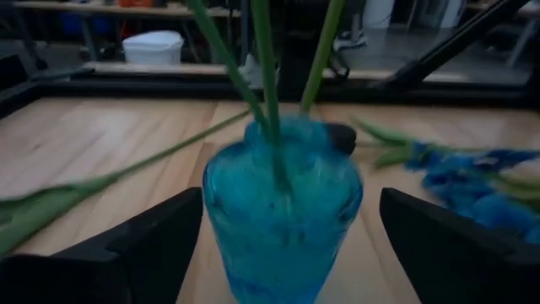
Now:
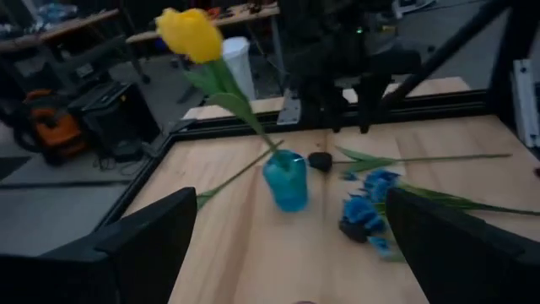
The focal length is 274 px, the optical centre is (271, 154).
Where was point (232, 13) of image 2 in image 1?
[167, 6]
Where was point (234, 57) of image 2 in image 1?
[164, 49]
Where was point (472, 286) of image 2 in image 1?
on the gripper
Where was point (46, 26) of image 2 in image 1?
out of view
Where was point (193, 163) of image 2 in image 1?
[69, 129]
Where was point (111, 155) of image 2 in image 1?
out of view
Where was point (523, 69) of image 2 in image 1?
out of view
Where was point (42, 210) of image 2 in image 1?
out of view
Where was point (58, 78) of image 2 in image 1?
out of view
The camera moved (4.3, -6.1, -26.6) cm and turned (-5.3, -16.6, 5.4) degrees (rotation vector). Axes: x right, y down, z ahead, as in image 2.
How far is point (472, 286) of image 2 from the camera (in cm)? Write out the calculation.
Same point in image 1: it moves with the camera, so can't triangulate
Depth: about 6.8 cm
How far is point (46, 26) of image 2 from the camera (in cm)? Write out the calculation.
Same point in image 1: out of view, so can't triangulate
Depth: about 305.8 cm
